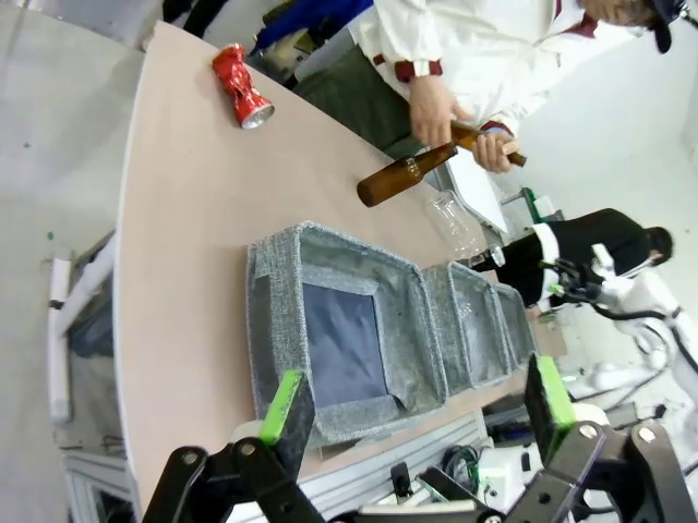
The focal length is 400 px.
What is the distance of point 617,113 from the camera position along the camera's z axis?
2023 mm

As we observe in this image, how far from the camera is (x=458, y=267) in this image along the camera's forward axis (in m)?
0.733

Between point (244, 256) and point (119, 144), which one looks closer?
point (244, 256)

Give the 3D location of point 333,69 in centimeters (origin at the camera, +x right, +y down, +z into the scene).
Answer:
(-3.7, -46.3, 84.4)

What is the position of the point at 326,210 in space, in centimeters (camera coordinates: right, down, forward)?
(-3.5, -8.8, 60.8)

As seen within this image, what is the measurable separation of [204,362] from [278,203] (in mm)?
249

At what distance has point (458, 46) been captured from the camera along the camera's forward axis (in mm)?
703

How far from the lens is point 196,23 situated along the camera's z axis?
132.7 cm

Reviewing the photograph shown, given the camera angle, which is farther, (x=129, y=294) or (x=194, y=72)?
(x=194, y=72)

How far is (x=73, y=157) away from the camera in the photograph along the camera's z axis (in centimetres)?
112.8

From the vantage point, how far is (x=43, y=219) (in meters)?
0.987

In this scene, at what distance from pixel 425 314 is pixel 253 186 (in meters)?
0.309

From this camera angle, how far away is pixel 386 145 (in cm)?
89.5

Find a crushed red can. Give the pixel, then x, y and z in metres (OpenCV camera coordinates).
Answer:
[242, 88], at (-0.144, -0.242, 0.486)

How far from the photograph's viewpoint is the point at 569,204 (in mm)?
2503

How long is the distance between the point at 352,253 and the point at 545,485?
1.452ft

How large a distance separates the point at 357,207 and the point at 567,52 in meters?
0.606

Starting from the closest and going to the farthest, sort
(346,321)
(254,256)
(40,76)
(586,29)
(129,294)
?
(129,294)
(254,256)
(346,321)
(586,29)
(40,76)
